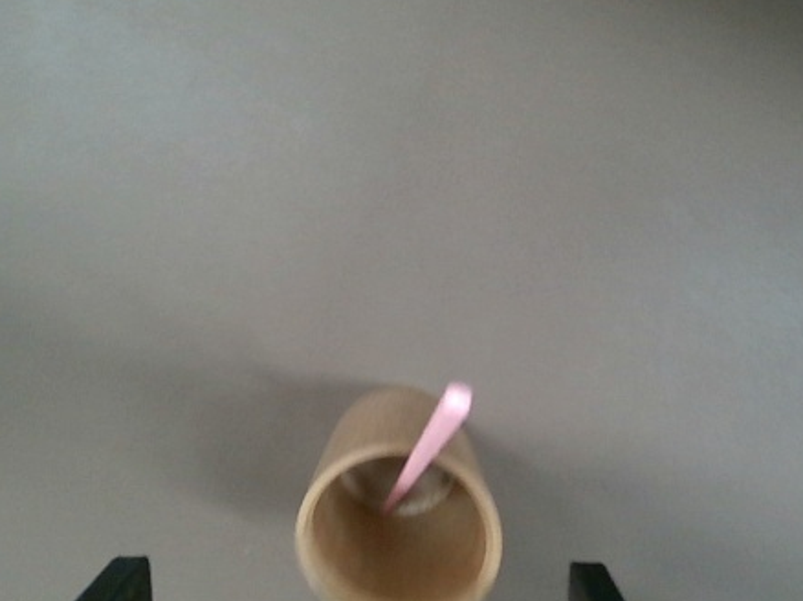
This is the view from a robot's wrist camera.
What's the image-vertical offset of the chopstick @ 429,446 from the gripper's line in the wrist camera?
up 8 millimeters
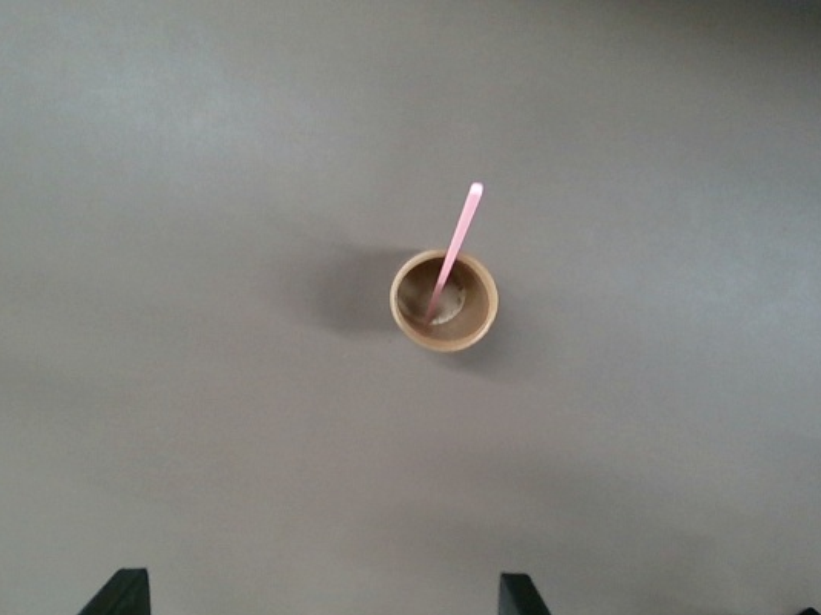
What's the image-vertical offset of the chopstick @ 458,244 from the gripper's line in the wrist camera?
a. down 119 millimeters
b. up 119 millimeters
b
